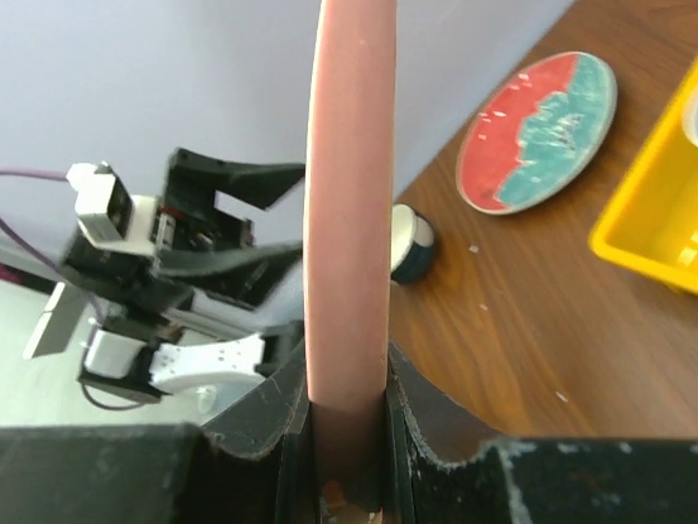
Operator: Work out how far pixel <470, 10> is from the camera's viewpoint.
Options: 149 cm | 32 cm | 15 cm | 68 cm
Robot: 68 cm
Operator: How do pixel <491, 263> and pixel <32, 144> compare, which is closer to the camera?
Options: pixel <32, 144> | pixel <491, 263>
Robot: pixel <491, 263>
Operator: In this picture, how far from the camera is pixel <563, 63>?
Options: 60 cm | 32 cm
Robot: 60 cm
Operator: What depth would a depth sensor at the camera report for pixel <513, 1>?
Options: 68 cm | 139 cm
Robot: 68 cm
